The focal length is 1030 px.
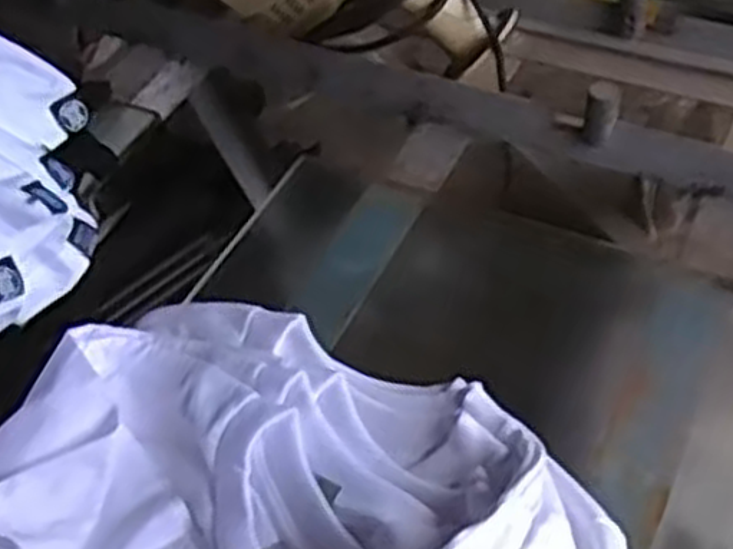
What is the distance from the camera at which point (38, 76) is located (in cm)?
70.7

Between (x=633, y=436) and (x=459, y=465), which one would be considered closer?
(x=459, y=465)

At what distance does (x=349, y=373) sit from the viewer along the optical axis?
65.4cm

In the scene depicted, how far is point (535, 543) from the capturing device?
0.508 meters

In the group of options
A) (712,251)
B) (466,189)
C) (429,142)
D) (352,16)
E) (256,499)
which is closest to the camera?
(256,499)

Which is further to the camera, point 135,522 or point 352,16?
point 352,16

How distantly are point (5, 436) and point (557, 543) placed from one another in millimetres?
343

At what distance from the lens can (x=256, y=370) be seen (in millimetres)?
657

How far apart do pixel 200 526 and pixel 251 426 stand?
6.4 centimetres

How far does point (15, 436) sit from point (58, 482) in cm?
3.9

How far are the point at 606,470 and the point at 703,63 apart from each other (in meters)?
0.431

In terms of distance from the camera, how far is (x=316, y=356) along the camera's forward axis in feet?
2.204

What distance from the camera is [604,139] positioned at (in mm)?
823

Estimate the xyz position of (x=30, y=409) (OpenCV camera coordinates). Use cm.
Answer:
(-20.7, 8.3, 64.9)

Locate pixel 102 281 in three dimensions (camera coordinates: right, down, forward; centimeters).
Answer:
(-43.4, 1.1, 171.6)

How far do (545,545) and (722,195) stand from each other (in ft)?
1.347

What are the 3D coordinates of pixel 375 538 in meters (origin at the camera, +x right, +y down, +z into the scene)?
(0.005, 0.139, 0.553)

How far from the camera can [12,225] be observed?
637mm

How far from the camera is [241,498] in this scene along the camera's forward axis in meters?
0.602

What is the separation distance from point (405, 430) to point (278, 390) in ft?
0.271

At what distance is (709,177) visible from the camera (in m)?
0.813

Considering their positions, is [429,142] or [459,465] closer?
[459,465]

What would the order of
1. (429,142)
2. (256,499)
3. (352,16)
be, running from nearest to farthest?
(256,499) → (429,142) → (352,16)
